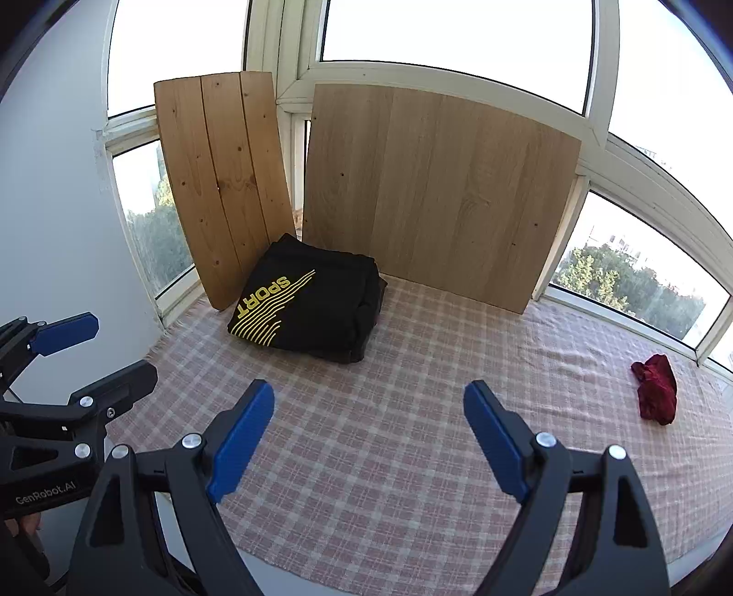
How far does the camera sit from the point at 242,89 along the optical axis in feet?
1.169

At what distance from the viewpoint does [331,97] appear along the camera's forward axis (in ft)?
1.267

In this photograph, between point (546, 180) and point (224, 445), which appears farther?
point (546, 180)

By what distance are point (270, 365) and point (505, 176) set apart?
0.494 m

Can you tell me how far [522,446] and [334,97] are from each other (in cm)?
51.9

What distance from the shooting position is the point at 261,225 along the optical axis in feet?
1.712

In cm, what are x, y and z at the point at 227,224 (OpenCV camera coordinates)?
(-24.6, -14.0, 43.7)

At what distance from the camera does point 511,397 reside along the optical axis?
1.180ft

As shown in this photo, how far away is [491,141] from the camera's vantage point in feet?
1.286

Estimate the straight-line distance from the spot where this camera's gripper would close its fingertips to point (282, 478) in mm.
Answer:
220

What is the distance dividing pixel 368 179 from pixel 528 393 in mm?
455

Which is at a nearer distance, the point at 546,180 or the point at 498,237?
the point at 546,180

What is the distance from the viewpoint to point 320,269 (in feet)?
1.559

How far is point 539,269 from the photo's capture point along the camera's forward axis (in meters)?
0.481

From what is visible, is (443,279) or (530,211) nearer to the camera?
(530,211)

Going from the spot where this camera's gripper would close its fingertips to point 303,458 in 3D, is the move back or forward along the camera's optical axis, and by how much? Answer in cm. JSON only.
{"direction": "forward", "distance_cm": 14.8}

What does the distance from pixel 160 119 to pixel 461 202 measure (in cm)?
51.9

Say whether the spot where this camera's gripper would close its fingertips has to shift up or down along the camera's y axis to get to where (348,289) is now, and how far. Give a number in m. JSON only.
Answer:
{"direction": "up", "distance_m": 0.060}

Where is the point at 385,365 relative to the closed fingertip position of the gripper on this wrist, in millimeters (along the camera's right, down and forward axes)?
(25, 50, 259)

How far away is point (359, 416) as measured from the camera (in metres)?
0.327

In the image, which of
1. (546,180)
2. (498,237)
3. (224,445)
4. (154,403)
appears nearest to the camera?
(224,445)

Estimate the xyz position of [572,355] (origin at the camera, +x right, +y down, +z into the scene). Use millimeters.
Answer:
(388, 97, 424)

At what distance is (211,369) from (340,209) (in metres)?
0.372

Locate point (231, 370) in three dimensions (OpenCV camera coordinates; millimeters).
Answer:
(-191, 94, 356)

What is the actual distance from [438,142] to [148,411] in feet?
2.020

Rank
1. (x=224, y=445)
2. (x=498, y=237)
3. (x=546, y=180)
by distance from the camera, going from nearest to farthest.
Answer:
(x=224, y=445)
(x=546, y=180)
(x=498, y=237)

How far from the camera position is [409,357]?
40.3 centimetres
